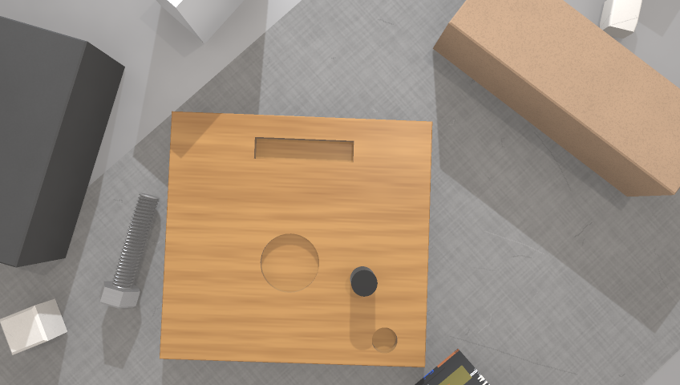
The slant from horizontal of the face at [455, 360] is 90 deg.
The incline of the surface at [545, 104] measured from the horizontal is 90 deg.
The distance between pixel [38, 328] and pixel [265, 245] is 13.0 cm.
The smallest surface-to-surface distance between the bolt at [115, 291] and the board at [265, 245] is 0.6 cm.
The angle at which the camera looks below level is 88 deg.
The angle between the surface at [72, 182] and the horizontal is 90 deg.
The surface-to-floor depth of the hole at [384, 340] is 0.6 cm.
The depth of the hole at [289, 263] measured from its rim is 0.3 cm.
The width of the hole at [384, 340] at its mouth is 1.5 cm.
